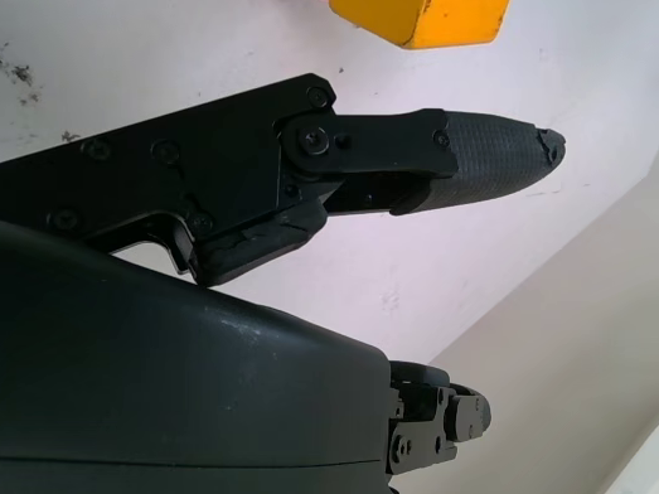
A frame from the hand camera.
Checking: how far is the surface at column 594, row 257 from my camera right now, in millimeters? About 816 mm.
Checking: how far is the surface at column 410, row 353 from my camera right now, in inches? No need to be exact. About 24 in.
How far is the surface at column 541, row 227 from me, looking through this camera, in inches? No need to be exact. About 26 in.
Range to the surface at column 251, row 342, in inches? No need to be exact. About 3 in.
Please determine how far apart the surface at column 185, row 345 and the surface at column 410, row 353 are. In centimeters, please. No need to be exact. About 57 cm.
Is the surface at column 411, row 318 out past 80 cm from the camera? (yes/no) No.
